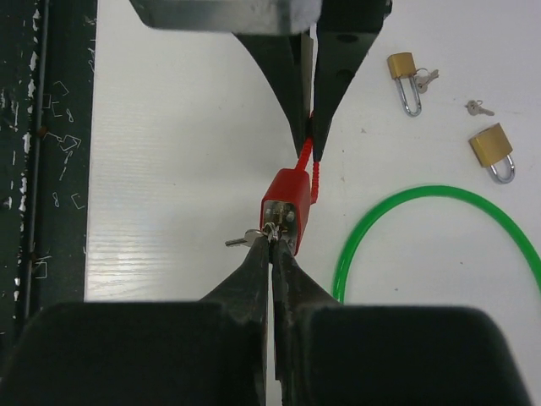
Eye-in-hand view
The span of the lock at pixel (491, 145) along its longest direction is 7.3 cm.
